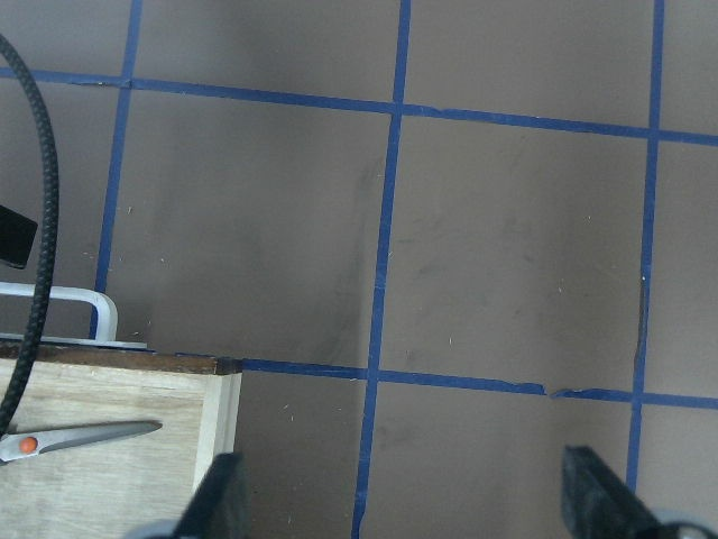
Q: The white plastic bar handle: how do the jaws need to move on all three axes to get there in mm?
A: 167 mm to the left, then 19 mm up, then 155 mm forward
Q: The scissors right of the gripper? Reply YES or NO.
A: NO
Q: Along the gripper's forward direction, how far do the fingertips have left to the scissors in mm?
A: around 160 mm
